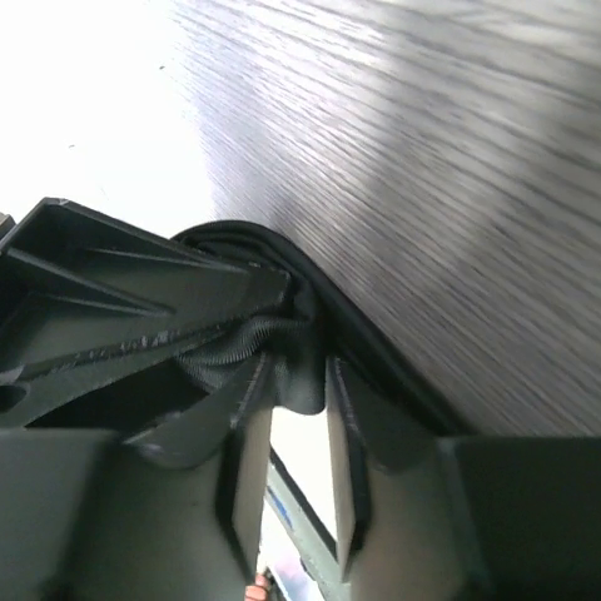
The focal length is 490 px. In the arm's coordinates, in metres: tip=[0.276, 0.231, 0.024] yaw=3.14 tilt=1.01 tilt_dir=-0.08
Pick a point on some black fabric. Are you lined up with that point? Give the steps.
Black fabric: pixel (323, 326)
Going straight down, the gripper lands at: (298, 359)
Error right in the image ≈ 0.001 m
Error up in the image ≈ 0.011 m
Image right, in the arm's axes = (cos(yaw), sin(yaw)) = (cos(3.14), sin(3.14)) = (-1.000, 0.002)
Image up, in the arm's axes = (-sin(yaw), cos(yaw)) = (-0.002, -1.000)
Move = error right · image right + error up · image up = 0.001 · (-1.000, 0.002) + 0.011 · (-0.002, -1.000) = (-0.001, -0.011) m
Goal = tip + move = (0.276, 0.231) + (-0.001, -0.011) = (0.275, 0.220) m
Length of the move = √((-0.001)² + (-0.011)²) = 0.011 m
Lined up (within 0.02 m)? 0.011 < 0.02, so yes
